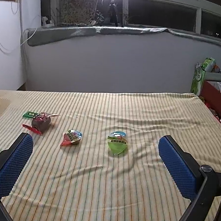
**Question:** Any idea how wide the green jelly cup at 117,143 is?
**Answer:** 3.6 cm

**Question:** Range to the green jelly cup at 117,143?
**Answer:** 26.5 cm

